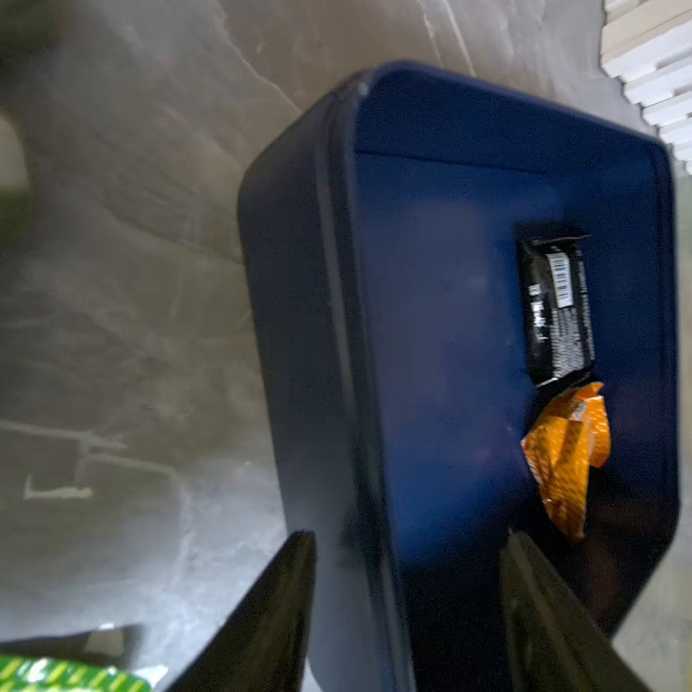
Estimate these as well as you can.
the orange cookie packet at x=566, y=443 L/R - right
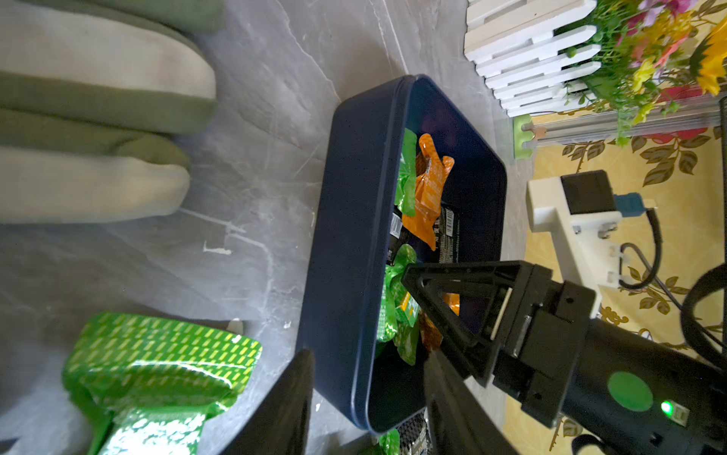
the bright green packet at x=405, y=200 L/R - right
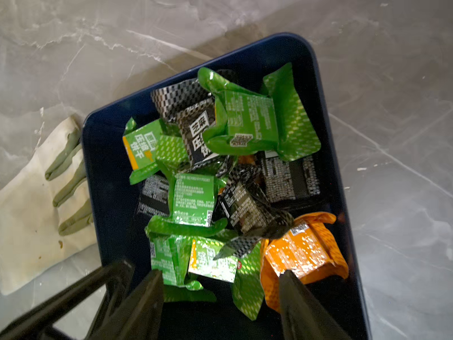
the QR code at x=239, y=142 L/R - right
